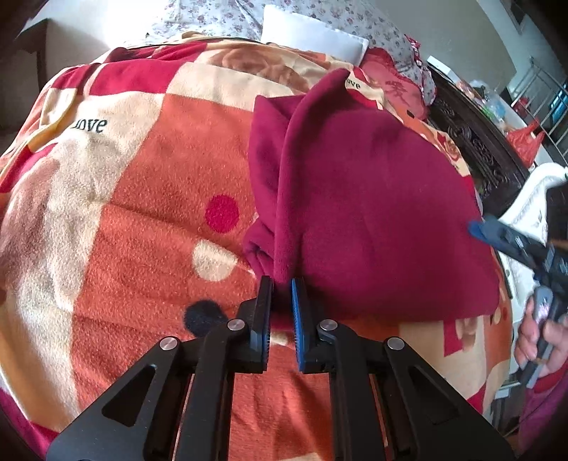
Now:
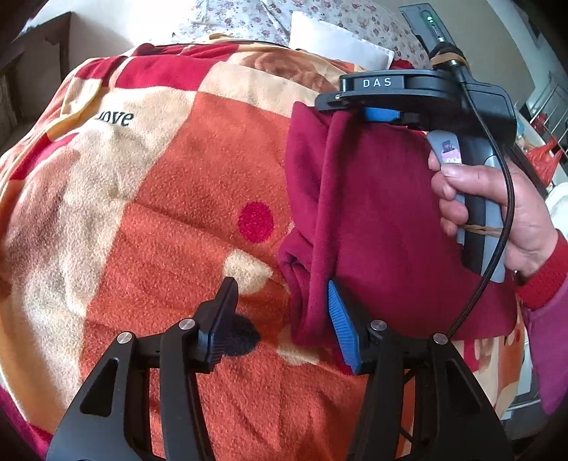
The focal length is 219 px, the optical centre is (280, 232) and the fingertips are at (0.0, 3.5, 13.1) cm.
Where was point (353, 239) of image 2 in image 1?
[316, 226]
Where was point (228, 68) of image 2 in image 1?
[194, 69]
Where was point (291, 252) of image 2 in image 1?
[254, 241]
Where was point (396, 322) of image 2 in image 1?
[365, 307]
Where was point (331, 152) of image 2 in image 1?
[290, 144]
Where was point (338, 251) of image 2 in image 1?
[300, 239]
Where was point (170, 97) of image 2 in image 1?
[140, 101]
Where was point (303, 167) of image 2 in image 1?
[265, 159]
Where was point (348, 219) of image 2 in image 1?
[310, 207]
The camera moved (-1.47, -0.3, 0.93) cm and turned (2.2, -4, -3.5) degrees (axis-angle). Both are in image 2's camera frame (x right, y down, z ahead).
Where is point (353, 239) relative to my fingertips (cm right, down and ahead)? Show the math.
Same point in image 1: (316, 226)
Lens distortion: too large to triangulate
Depth by eye ≈ 13.3 cm
Right of the camera ≈ 4.6 cm
Down from the camera ≈ 0.4 cm
From the fingertips = (right, down, depth) − fingertips = (4.6, 0.4, 13.3) − (0.0, 3.5, 13.1) = (4.6, -3.1, 0.2) cm
Between the fingers? no
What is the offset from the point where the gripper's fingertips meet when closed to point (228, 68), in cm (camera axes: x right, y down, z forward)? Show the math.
Same point in image 1: (194, 69)
Lens distortion: too large to triangulate
Depth by eye ≈ 18.5 cm
Right of the camera ≈ -5.7 cm
Down from the camera ≈ -17.9 cm
From the fingertips = (right, down, depth) − fingertips = (-5.7, -17.9, 18.5) − (0.0, 3.5, 13.1) = (-5.7, -21.4, 5.4) cm
Between the fingers? no
